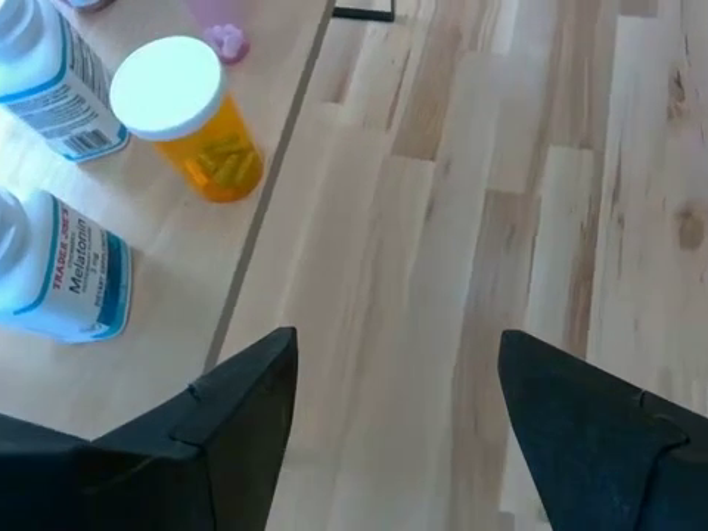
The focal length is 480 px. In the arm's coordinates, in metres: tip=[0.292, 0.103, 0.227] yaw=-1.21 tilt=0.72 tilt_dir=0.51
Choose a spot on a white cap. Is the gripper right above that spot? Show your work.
White cap: at (195, 115)
Going straight down, the gripper lands at: (427, 419)
Offset right in the image ≈ -0.078 m
Offset up in the image ≈ 0.097 m
Image right, in the arm's axes = (cos(yaw), sin(yaw)) = (cos(-1.21), sin(-1.21)) = (0.353, -0.936)
Image up, in the arm's axes = (-sin(yaw), cos(yaw)) = (0.936, 0.353)
Move = offset right · image right + offset up · image up = -0.078 · (0.353, -0.936) + 0.097 · (0.936, 0.353) = (0.063, 0.107) m
Target = tip + move = (0.292, 0.103) + (0.063, 0.107) = (0.355, 0.210) m
Length of the move = √(0.063² + 0.107²) = 0.124 m
Lined up (within 0.02 m)? 0.124 ≥ 0.02, so no
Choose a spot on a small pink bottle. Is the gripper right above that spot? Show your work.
Small pink bottle: at (224, 34)
Going straight down, the gripper lands at: (427, 419)
Offset right in the image ≈ -0.099 m
Offset up in the image ≈ 0.196 m
Image right, in the arm's axes = (cos(yaw), sin(yaw)) = (cos(-1.21), sin(-1.21)) = (0.353, -0.936)
Image up, in the arm's axes = (-sin(yaw), cos(yaw)) = (0.936, 0.353)
Move = offset right · image right + offset up · image up = -0.099 · (0.353, -0.936) + 0.196 · (0.936, 0.353) = (0.149, 0.162) m
Target = tip + move = (0.292, 0.103) + (0.149, 0.162) = (0.441, 0.265) m
Length of the move = √(0.149² + 0.162²) = 0.220 m
Lined up (within 0.02 m)? 0.220 ≥ 0.02, so no
